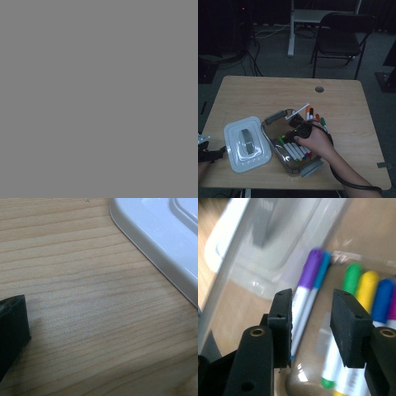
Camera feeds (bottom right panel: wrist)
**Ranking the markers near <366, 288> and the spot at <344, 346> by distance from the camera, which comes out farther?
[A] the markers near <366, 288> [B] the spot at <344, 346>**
[A]

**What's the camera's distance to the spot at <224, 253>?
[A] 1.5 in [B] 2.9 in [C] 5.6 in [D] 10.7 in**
[D]

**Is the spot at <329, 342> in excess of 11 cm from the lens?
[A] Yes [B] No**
[A]

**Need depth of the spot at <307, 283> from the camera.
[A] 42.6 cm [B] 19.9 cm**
[B]

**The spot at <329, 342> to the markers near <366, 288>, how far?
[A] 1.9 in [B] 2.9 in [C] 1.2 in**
[B]

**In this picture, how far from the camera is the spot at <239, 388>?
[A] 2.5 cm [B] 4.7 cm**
[B]

